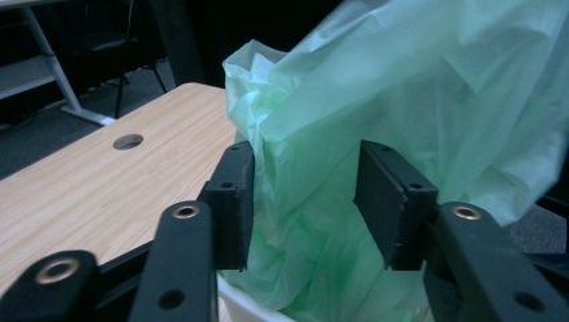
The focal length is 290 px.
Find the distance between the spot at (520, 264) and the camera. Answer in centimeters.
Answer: The spot at (520, 264) sits about 5.6 cm away.
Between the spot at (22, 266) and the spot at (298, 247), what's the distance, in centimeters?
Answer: approx 35.2 cm
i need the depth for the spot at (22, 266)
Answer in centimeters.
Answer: Estimated at 31.2 cm.
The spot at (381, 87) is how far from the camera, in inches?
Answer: It's about 3.9 in away.
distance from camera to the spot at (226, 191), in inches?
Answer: I'd say 3.0 in.
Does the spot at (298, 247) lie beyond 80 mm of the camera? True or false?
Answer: true
